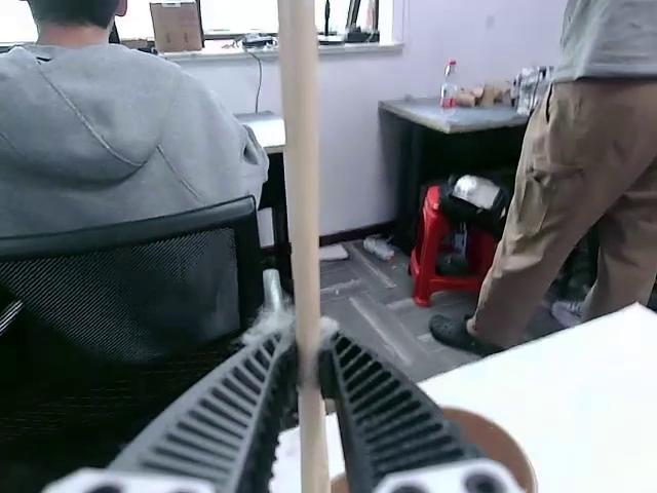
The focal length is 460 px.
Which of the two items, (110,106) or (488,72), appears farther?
(488,72)

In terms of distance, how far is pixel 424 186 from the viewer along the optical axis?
2.183 meters

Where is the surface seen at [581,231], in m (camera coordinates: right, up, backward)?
(0.662, 0.038, -1.220)

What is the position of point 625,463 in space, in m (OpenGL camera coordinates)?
(0.269, -0.197, -0.418)

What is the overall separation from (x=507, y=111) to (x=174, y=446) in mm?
2198

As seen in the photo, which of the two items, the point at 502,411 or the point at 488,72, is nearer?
the point at 502,411

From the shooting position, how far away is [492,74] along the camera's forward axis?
2.489m

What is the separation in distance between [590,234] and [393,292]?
2.688ft

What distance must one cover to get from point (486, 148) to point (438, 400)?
197.7 cm

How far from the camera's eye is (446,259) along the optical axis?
2.065m

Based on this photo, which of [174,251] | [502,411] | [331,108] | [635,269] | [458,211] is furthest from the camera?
[331,108]

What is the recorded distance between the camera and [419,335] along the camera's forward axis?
176.8 centimetres

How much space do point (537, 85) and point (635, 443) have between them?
188.0cm

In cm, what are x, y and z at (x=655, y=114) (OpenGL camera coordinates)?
(70.2, 28.3, -99.5)

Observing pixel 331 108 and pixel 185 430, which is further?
pixel 331 108

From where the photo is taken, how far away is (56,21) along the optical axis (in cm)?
61.5

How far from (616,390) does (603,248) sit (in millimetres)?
910

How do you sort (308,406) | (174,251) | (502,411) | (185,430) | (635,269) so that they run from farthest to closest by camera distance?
(635,269) → (174,251) → (502,411) → (308,406) → (185,430)

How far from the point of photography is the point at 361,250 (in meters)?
2.411

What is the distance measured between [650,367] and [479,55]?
88.75 inches

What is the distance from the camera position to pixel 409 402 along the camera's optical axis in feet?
0.317

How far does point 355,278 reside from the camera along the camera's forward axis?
7.086 ft

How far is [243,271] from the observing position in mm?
630
